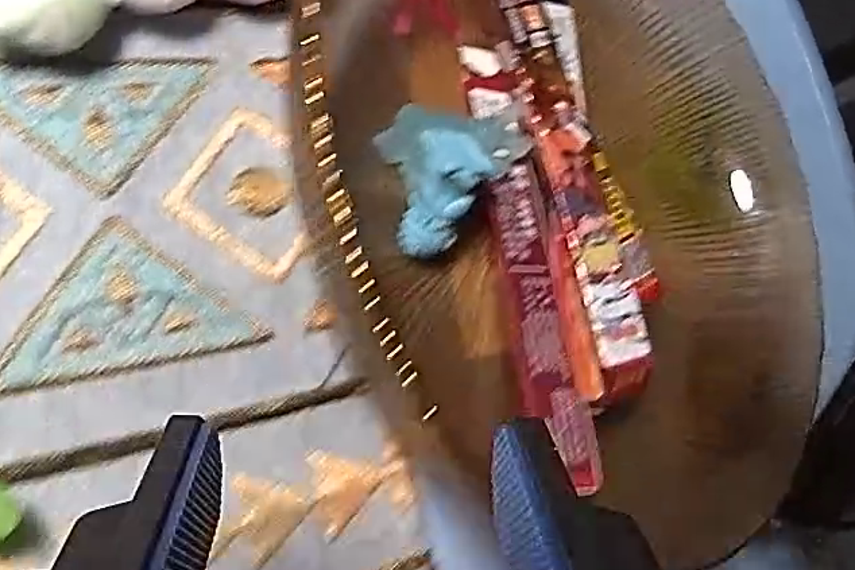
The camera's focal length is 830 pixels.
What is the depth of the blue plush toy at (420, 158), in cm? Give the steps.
True size ≈ 3.8 cm
Edge pixels: (384, 130), (472, 199)
Apparent size = √((472 − 384)² + (199 − 130)²) = 112 px
Depth = focal length × true size / apparent size = 830 × 3.8 / 112 = 28.2 cm
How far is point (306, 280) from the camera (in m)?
0.258
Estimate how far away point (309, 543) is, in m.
0.232
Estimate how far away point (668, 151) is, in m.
0.348
